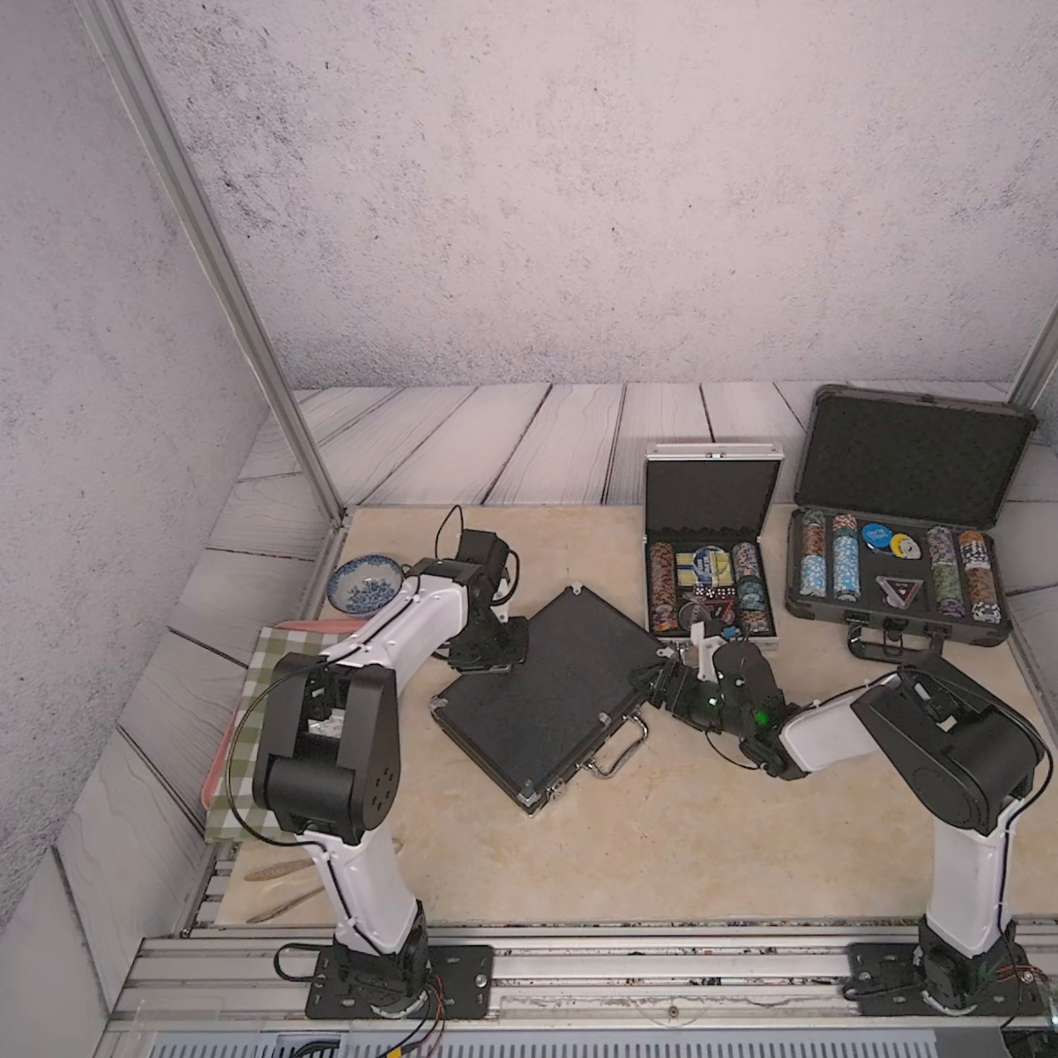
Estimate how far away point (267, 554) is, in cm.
105.2
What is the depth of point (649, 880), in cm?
82.1
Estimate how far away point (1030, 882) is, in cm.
82.0
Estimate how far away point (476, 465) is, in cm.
121.0
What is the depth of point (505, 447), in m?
1.18
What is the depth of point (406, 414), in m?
1.12
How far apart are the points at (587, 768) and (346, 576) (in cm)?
50.6
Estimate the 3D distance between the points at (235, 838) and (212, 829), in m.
0.04
